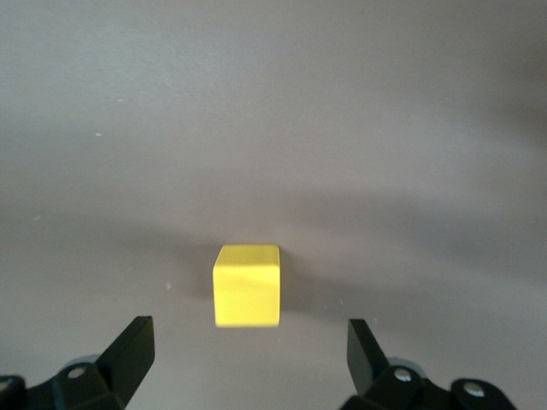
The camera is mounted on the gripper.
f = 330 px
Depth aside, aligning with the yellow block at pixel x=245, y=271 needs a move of 1 cm to the left and 0 cm up.
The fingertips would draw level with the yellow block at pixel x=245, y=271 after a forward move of 8 cm.
